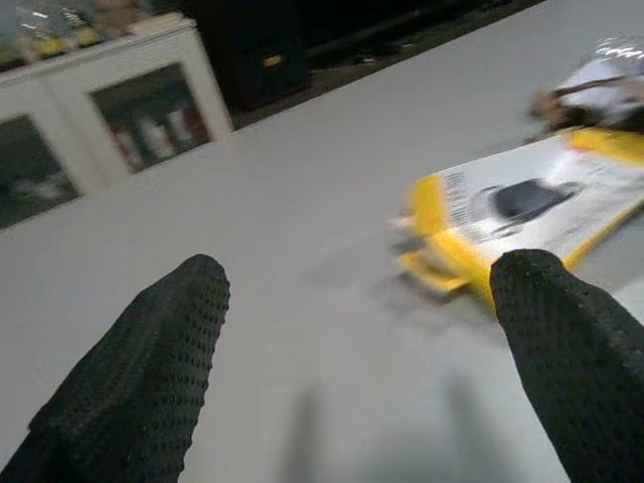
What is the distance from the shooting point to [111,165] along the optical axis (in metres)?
1.00

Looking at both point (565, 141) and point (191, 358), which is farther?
point (565, 141)

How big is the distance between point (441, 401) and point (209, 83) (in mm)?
1042

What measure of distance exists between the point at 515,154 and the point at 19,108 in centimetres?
102.8

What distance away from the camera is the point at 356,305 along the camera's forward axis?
28.5 centimetres

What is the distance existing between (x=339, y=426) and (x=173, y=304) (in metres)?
0.17

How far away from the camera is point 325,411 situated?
0.22 m

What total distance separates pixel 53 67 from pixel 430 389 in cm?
103.6

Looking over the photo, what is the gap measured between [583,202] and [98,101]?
1.05m

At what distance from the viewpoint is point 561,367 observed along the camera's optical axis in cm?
7.3

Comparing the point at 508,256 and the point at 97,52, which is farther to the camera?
the point at 97,52

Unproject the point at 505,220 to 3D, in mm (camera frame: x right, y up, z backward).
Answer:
(118, 14, -266)

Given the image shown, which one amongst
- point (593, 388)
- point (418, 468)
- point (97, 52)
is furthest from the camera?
point (97, 52)

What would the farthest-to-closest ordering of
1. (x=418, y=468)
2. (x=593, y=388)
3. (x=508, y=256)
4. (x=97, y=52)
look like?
(x=97, y=52) → (x=418, y=468) → (x=508, y=256) → (x=593, y=388)

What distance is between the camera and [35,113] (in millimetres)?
897

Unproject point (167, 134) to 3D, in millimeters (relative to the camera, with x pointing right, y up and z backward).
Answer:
(-428, 293, -1092)

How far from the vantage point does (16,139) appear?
902 mm

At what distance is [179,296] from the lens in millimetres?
76

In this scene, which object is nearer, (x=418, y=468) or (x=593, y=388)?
(x=593, y=388)

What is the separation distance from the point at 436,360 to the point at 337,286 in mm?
98

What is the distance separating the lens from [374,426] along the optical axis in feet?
0.68

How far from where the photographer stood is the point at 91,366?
0.201ft

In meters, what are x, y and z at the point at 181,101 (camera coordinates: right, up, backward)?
(-0.384, 0.377, -1.073)
